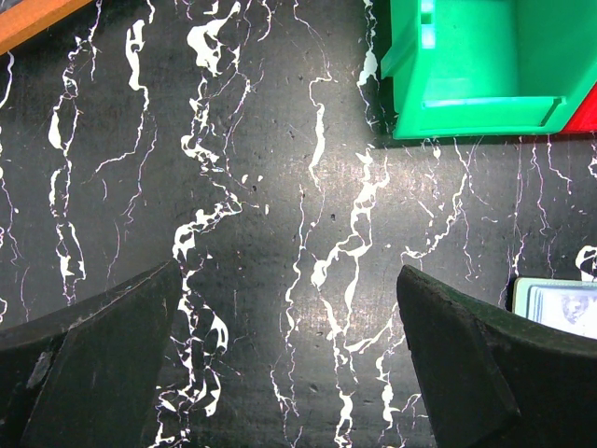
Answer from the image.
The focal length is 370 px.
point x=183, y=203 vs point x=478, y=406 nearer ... Point x=478, y=406.
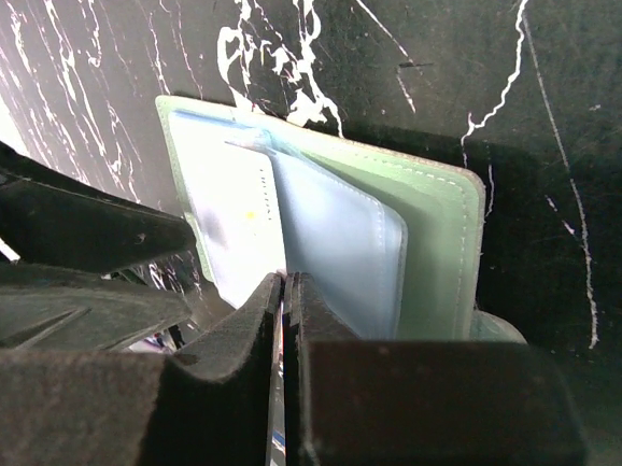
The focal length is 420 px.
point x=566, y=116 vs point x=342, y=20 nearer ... Point x=566, y=116.
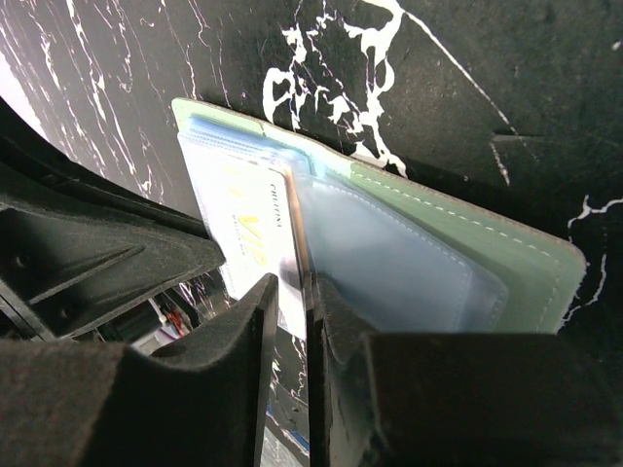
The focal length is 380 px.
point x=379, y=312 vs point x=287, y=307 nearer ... Point x=379, y=312.
